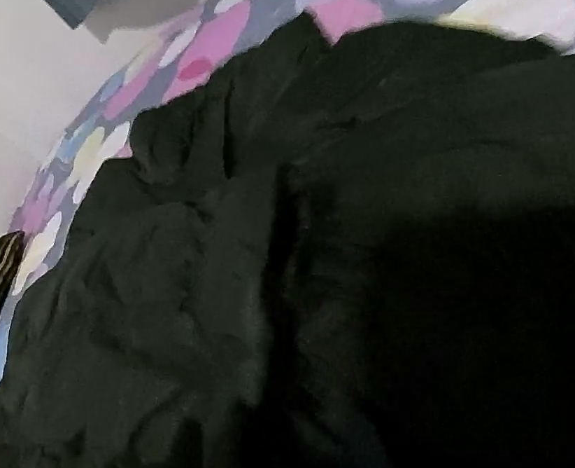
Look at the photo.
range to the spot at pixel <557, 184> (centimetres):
11.0
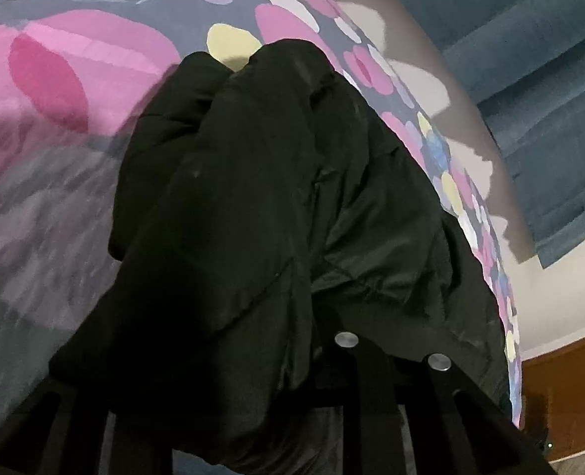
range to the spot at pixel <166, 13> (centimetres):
17.7
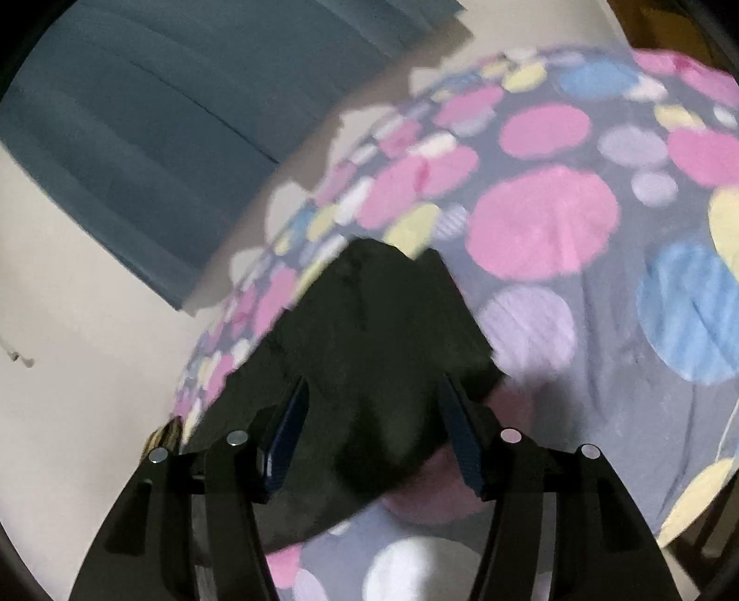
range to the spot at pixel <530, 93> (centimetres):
30.1
